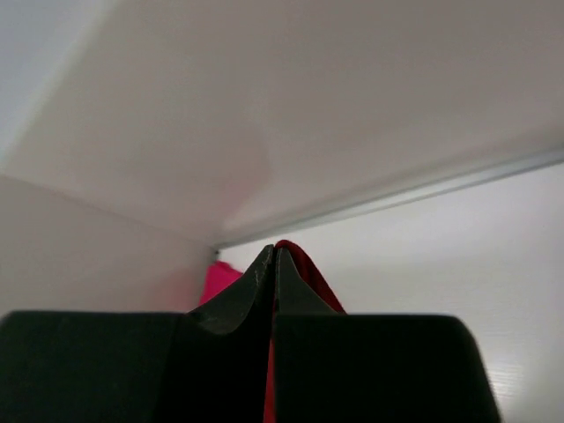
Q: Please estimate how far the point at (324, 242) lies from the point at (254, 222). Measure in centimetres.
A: Straight line: 19.2 centimetres.
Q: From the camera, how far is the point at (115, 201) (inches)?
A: Its depth is about 30.8 inches.
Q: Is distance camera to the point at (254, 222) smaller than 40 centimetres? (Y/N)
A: N
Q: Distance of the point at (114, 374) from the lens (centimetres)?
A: Looks like 3.0 centimetres.
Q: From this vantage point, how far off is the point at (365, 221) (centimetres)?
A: Looks like 72.2 centimetres.
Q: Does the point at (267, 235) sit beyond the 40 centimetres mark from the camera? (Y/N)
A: Y
